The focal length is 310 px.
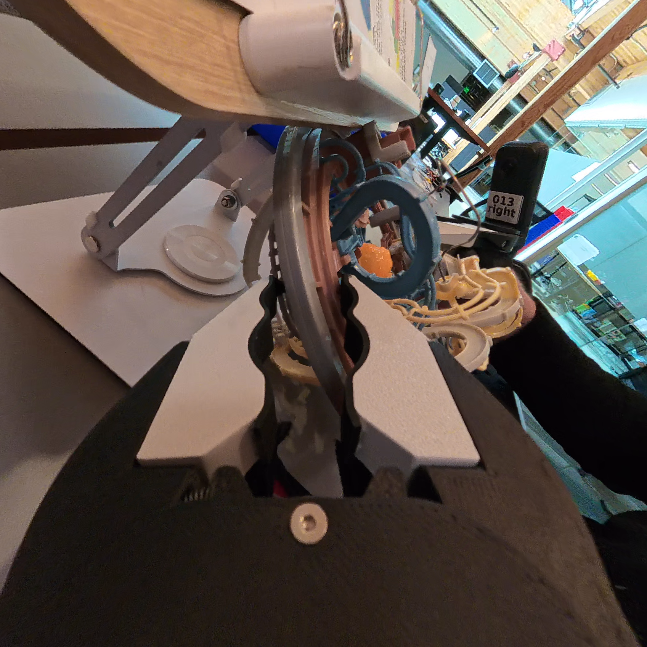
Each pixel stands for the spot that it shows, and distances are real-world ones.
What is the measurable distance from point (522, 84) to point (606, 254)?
3.823 metres

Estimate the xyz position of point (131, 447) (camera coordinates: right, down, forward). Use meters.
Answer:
(-0.041, 0.026, 0.064)

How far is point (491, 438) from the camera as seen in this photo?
0.226 ft

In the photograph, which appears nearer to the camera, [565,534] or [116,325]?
[565,534]

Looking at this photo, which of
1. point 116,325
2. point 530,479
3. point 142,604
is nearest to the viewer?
point 142,604

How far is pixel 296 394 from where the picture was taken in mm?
241

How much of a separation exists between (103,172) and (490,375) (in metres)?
0.490

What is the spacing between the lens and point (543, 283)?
429.3 centimetres

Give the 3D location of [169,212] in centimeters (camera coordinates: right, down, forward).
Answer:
(-13.7, -9.9, 26.0)

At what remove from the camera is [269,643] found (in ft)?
0.131

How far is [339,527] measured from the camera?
0.165 feet

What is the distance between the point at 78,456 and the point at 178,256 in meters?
0.198

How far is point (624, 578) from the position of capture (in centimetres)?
27.2

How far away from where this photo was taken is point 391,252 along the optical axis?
22.0 cm

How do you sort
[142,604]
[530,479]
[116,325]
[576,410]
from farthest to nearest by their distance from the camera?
[576,410] > [116,325] > [530,479] > [142,604]

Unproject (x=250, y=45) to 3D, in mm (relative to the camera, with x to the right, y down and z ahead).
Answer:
(-17, -65, 68)

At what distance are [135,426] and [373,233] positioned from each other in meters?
0.505

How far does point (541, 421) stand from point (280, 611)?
0.504 m

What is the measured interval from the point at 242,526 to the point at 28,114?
1.138 feet

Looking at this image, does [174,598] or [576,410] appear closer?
[174,598]

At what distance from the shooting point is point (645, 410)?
1.248 feet

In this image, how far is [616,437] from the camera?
0.381 metres
